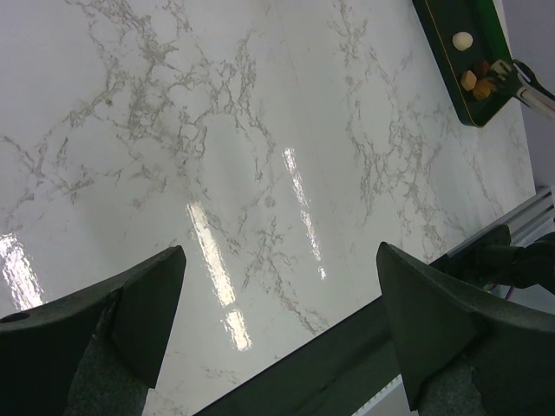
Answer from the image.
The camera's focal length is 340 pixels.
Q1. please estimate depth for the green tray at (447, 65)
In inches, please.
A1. About 20.2 in

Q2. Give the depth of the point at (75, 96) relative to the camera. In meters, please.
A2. About 0.277 m

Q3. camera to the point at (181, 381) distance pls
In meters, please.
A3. About 0.317 m

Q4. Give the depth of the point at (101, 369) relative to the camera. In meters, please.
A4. About 0.081 m

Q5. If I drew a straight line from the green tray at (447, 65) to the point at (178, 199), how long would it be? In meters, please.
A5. About 0.451 m

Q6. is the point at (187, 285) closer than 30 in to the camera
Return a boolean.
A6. True

